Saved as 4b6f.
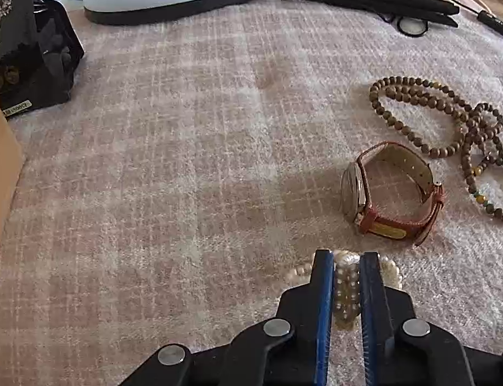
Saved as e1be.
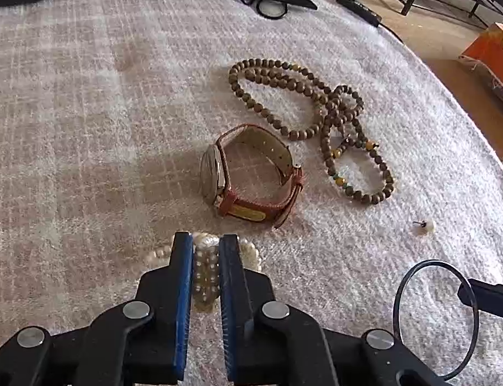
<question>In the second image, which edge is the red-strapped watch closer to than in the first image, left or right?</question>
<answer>left</answer>
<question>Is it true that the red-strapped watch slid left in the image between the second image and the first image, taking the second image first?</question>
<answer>no</answer>
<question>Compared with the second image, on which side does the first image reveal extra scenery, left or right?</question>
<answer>left</answer>
